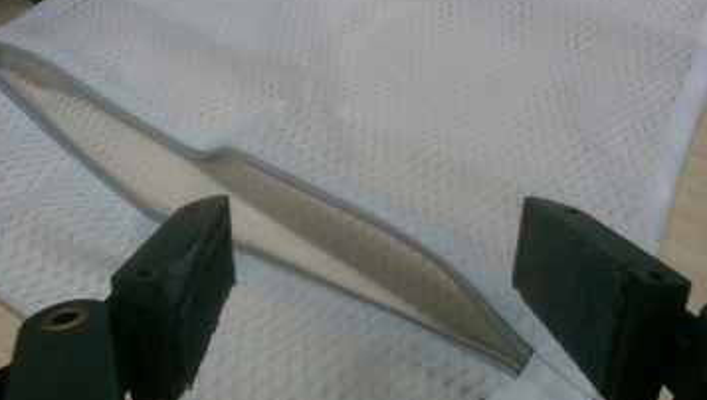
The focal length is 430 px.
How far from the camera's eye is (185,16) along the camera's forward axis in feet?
0.890

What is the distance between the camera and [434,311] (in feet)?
0.567

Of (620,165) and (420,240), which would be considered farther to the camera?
(620,165)

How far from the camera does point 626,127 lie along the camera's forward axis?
0.752 ft

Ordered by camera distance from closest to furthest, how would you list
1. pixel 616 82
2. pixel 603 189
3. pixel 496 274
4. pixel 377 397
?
pixel 377 397
pixel 496 274
pixel 603 189
pixel 616 82

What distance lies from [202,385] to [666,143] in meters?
0.244

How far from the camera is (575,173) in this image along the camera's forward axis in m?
0.212

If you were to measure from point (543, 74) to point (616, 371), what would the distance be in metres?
0.214

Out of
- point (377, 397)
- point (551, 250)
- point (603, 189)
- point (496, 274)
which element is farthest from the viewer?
point (603, 189)

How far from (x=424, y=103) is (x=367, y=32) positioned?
0.221ft

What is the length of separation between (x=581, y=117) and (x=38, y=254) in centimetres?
27.4

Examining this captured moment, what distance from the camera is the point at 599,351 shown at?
77 mm

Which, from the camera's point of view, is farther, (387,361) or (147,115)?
(147,115)

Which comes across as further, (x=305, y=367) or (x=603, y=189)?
(x=603, y=189)

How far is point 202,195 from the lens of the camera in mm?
200

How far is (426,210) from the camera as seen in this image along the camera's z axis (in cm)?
19.7

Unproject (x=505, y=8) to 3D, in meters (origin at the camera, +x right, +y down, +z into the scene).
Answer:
(0.099, -0.125, 0.282)

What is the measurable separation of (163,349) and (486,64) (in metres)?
0.241

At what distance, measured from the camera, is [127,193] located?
0.654ft

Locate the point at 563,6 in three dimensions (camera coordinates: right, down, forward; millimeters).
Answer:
(137, -126, 283)

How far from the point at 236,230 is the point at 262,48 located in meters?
0.125

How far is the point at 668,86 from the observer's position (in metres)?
0.246

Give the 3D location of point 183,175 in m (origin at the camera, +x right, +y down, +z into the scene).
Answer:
(-0.083, -0.012, 0.206)
